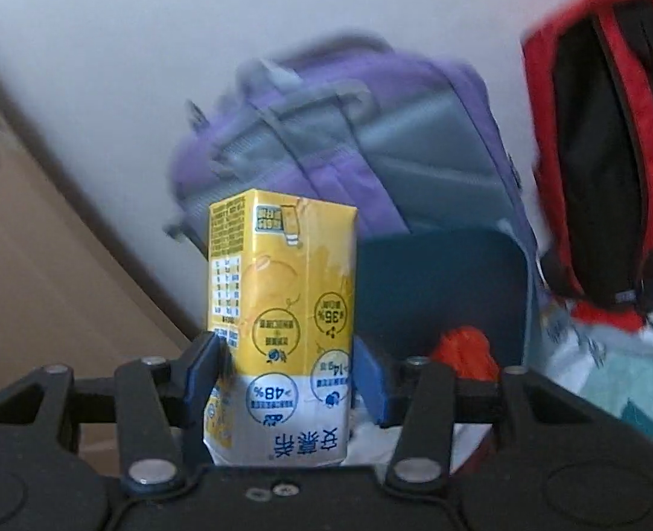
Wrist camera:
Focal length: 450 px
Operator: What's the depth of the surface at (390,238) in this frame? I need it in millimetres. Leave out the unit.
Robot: 344
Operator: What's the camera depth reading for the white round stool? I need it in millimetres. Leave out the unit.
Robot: not found
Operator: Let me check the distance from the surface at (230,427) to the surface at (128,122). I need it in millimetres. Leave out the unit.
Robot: 596
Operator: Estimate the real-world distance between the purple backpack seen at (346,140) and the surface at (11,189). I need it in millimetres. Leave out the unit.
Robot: 578
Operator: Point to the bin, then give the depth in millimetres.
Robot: (442,285), 355 millimetres
